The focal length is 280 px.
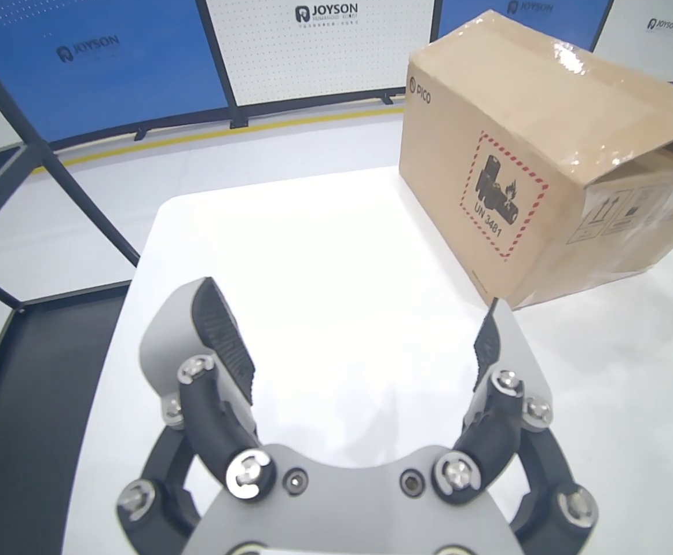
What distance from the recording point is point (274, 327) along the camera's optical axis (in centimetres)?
30.7

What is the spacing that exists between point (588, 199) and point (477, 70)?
7.13 inches

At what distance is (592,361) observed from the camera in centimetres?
24.4

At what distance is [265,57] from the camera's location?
1.883 meters

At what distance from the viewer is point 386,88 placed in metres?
2.126

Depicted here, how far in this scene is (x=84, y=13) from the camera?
154.3 centimetres

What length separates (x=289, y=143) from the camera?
1872mm

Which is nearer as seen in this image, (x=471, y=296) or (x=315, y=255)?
(x=471, y=296)

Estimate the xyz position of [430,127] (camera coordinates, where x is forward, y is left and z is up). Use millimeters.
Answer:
(328, -112, 180)

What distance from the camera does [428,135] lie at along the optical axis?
0.338 m

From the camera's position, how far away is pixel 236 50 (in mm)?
1831

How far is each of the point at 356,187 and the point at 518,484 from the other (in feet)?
1.360

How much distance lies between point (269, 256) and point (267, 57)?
213.6 centimetres

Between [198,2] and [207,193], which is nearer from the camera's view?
[207,193]

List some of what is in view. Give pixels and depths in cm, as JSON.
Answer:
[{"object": "box", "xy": [533, 172], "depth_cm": 19.6}]

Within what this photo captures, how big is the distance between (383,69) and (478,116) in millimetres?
2274

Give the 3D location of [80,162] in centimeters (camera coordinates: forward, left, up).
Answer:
(195.8, 180.2, 80.5)

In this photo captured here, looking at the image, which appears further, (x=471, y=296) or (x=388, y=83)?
(x=388, y=83)
